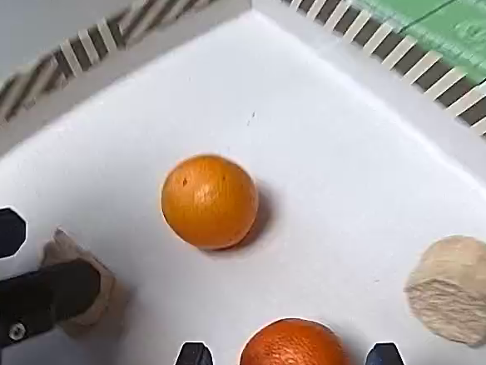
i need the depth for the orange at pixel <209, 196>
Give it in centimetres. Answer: 17.0
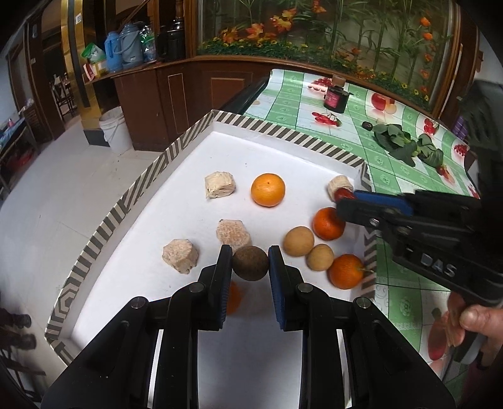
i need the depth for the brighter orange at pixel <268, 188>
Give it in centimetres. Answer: 18.1
